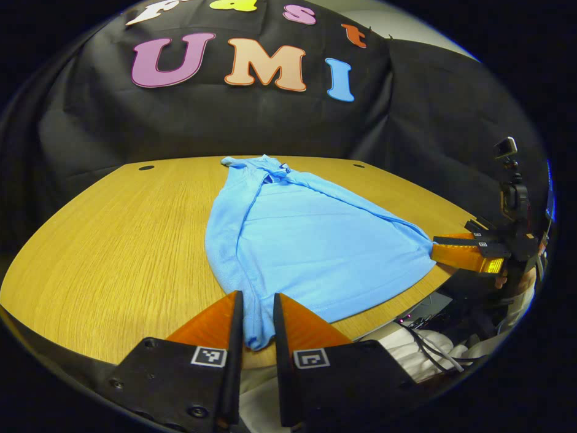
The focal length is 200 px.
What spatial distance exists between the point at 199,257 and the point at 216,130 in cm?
61.6

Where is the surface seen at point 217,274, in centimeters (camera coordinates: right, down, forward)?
(-6.5, 6.2, 16.7)

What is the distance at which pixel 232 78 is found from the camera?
53.7 centimetres

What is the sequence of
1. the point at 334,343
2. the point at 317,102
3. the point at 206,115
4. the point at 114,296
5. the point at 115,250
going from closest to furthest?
1. the point at 334,343
2. the point at 114,296
3. the point at 115,250
4. the point at 206,115
5. the point at 317,102

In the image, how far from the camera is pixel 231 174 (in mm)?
449

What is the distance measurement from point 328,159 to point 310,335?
32.52 inches

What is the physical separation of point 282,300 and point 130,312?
13.1 centimetres

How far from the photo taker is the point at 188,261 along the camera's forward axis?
182 mm

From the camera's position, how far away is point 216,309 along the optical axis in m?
0.107

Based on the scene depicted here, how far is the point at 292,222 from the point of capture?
0.901ft

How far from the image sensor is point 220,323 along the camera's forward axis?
0.304 feet

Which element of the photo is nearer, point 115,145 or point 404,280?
point 404,280

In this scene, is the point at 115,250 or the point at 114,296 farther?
the point at 115,250

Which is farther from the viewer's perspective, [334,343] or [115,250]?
[115,250]

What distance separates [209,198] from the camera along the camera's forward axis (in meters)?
0.327

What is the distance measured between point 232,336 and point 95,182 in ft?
2.750

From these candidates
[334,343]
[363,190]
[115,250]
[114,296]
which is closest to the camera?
[334,343]

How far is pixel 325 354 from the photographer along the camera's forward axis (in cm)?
6.4

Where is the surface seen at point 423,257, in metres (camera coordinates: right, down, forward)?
(0.191, 0.061, 0.222)

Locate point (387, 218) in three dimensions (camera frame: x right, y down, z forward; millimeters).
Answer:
(171, 4, 307)

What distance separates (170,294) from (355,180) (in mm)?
542

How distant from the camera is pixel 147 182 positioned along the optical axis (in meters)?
0.378

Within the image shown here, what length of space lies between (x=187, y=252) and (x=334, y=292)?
16.1 cm
